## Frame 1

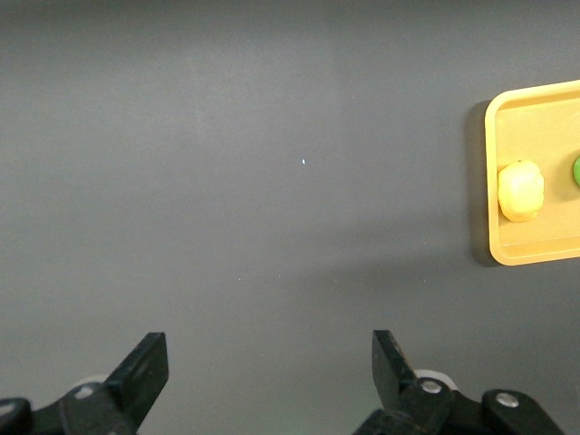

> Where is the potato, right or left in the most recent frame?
Right.
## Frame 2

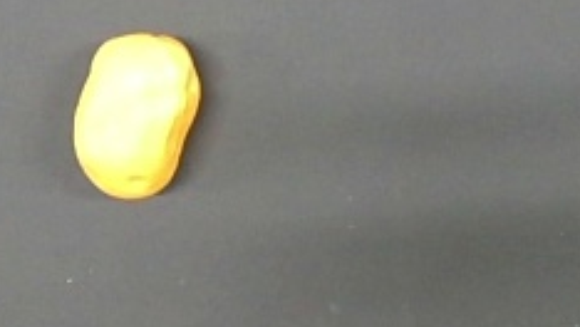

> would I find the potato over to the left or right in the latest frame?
Left.
